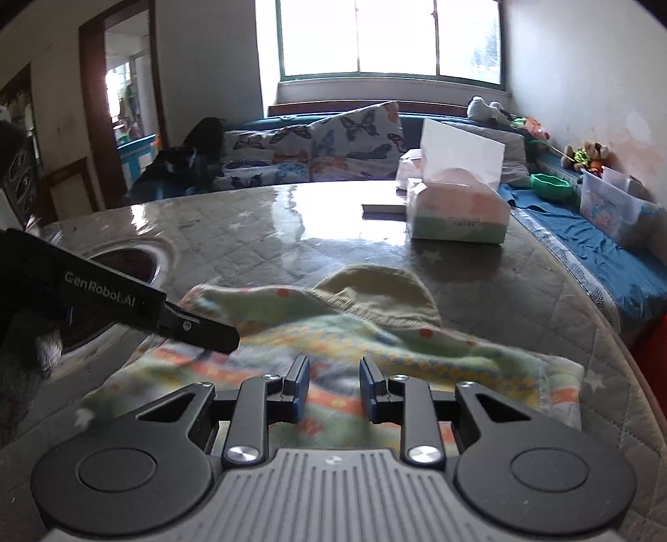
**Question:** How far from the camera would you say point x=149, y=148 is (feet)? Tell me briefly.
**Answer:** Measured from the camera, point x=149, y=148 is 9.8 feet away.

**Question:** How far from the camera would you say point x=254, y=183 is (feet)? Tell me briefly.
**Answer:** Measured from the camera, point x=254, y=183 is 5.5 feet away.

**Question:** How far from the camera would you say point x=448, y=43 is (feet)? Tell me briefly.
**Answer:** Measured from the camera, point x=448, y=43 is 6.4 feet away.

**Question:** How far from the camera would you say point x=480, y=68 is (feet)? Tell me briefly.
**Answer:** Measured from the camera, point x=480, y=68 is 6.7 feet away.

